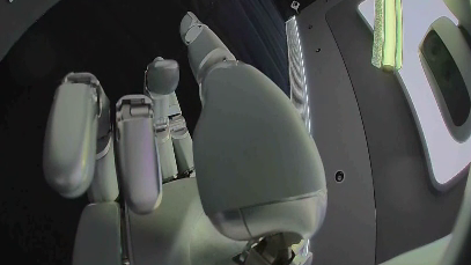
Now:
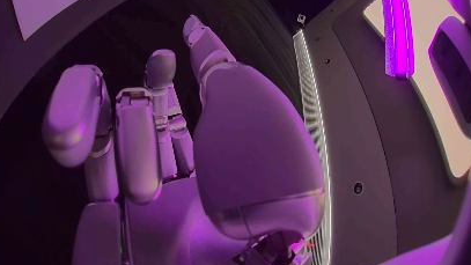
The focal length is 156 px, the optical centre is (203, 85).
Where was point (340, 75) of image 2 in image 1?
[330, 65]
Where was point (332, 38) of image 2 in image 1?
[325, 28]
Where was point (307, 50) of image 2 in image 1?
[298, 37]
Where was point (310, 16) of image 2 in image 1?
[304, 4]
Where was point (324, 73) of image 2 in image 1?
[314, 61]
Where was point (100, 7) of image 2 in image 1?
out of view
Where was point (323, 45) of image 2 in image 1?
[315, 34]
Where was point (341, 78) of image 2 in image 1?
[331, 68]
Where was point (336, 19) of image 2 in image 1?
[330, 10]
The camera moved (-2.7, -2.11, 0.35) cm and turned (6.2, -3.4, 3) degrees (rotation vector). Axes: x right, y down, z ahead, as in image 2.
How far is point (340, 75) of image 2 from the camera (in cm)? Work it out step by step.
In image 1: (330, 65)
Lens distortion: too large to triangulate
Estimated depth ≈ 144.1 cm
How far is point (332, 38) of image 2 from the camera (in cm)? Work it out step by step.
In image 1: (325, 28)
Lens distortion: too large to triangulate
Estimated depth ≈ 182.8 cm
